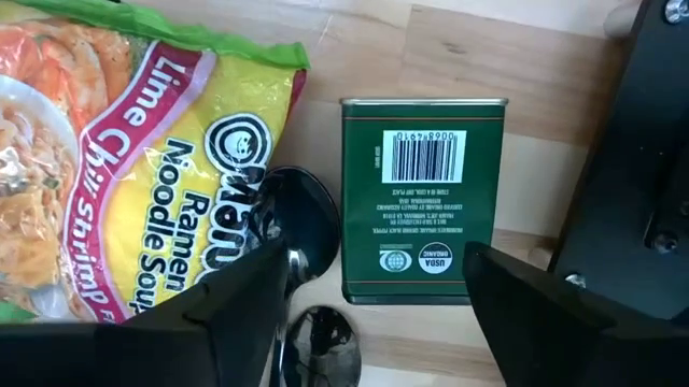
Checking: how far is the dark green metal tin at column 423, row 201 from my camera right now? (in mm)
129
Which is nearest the camera out of the yellow ramen noodle packet at column 130, row 151 and the surface at column 411, row 15?
yellow ramen noodle packet at column 130, row 151
Is the surface at column 536, row 156 at a shallower depth than the surface at column 610, row 341?
no
